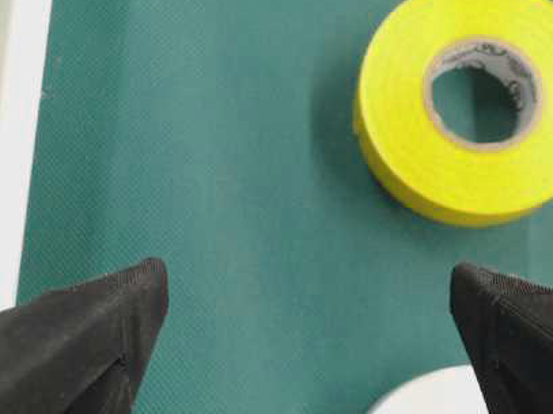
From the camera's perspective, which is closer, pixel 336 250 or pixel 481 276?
pixel 481 276

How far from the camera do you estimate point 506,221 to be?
26.0 cm

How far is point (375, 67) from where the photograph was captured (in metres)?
0.259

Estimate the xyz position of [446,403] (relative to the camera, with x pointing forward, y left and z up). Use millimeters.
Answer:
(237, -47, -55)

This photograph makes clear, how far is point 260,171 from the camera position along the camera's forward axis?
26.9 centimetres

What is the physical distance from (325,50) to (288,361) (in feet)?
0.328

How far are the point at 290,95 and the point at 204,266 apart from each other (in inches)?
2.40

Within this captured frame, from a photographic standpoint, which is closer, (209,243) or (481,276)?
(481,276)

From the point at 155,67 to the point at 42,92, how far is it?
0.117 ft

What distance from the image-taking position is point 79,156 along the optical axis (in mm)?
268

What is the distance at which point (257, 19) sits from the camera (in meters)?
0.281

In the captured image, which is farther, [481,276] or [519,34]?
[519,34]

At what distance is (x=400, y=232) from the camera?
266mm

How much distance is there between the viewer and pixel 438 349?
0.257 meters

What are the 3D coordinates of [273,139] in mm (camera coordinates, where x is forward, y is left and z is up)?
(272, 1, 21)

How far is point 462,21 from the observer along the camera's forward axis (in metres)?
0.264

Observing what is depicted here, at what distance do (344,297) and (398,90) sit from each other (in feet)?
0.210

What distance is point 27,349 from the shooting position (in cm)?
10.8

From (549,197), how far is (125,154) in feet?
0.419

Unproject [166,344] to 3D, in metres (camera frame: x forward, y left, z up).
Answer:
(0.255, 0.033, -0.041)

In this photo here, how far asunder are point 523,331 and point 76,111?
7.19 inches
